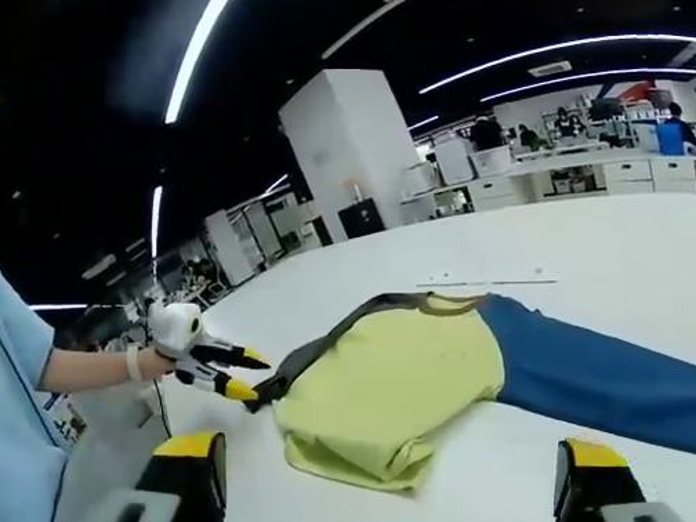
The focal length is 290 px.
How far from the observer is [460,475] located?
0.174 metres

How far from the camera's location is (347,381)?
0.364 meters

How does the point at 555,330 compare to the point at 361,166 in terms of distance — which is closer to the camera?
the point at 555,330

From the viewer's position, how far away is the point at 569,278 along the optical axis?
362 millimetres

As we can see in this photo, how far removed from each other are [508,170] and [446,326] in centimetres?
226.0

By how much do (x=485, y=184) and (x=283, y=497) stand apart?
2428 mm

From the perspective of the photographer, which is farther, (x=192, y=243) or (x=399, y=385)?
(x=192, y=243)

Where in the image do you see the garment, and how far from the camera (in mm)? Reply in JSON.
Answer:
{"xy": [399, 392], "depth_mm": 300}

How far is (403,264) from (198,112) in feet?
10.646

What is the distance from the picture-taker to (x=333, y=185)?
328.7 centimetres

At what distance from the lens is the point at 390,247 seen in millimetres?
1051

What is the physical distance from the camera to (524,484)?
0.448 ft

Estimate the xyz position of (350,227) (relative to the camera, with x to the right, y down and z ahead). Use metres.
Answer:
(0.018, -0.359, 3.074)

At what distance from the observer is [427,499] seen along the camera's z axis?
0.543 ft

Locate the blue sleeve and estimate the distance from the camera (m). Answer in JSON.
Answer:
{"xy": [620, 392], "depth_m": 0.149}

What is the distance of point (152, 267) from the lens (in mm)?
5288

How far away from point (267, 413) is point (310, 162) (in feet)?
11.066

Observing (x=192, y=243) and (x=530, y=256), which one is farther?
(x=192, y=243)

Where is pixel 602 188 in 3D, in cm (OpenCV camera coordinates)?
(374.5, -131.3, 306.7)

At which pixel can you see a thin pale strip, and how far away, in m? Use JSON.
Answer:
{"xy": [482, 278], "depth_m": 0.497}
